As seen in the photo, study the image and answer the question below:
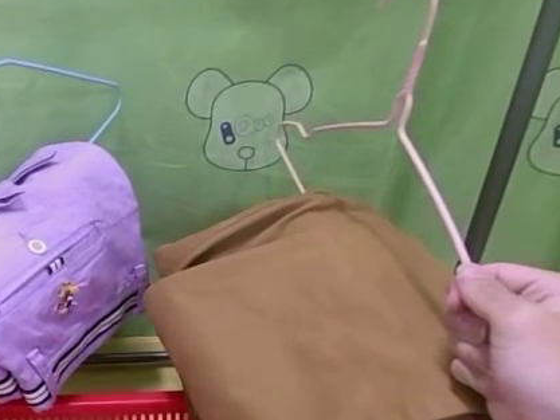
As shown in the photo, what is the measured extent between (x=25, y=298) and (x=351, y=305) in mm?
225

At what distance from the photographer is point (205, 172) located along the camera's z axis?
70.1cm

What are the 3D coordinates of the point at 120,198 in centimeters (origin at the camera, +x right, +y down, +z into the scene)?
(-13.7, -1.5, 57.5)

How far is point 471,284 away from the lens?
0.36 meters

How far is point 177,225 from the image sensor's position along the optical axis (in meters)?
0.73

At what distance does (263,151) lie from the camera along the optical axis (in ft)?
2.33

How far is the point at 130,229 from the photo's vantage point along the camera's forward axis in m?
0.58

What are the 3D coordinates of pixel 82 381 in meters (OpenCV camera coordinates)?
(-0.208, 0.207, 0.677)

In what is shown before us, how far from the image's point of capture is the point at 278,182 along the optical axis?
74.5cm

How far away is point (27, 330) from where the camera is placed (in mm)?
438

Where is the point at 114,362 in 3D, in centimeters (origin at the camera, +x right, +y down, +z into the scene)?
(-19.3, 20.4, 76.6)

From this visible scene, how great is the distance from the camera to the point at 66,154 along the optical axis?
56.1cm

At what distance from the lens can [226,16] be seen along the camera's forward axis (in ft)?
2.12
